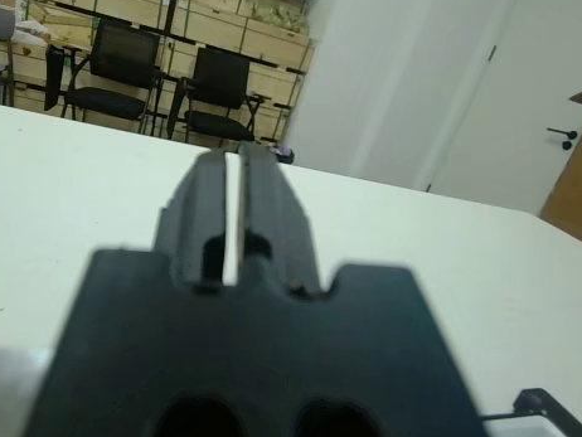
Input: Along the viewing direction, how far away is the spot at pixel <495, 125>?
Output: 296.7 cm
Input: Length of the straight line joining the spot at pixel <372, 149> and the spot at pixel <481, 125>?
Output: 81.9 cm
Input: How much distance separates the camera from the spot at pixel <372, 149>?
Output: 339.8 cm
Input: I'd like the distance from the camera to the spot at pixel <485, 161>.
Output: 298.1 cm
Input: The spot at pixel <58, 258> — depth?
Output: 27.5 cm
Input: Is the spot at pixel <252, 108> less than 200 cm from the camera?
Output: Nope
